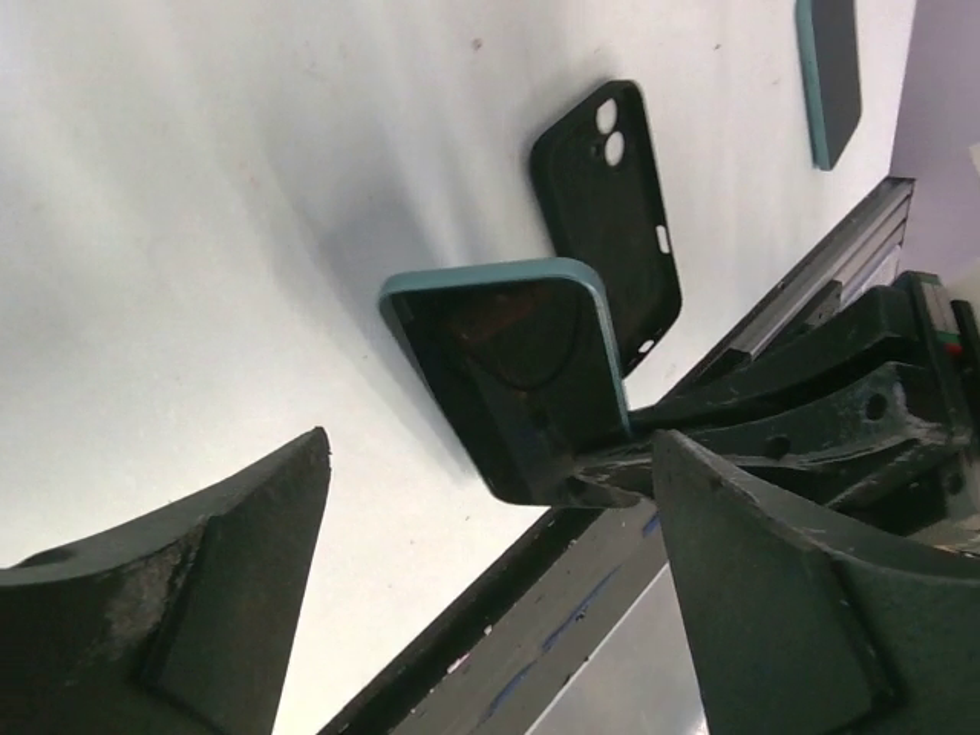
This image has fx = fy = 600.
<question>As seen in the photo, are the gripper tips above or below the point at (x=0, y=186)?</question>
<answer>below</answer>
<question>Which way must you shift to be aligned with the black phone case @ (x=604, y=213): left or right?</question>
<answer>right</answer>
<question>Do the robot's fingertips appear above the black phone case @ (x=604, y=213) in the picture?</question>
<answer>no</answer>
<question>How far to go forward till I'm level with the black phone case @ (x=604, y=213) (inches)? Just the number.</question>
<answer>7</answer>
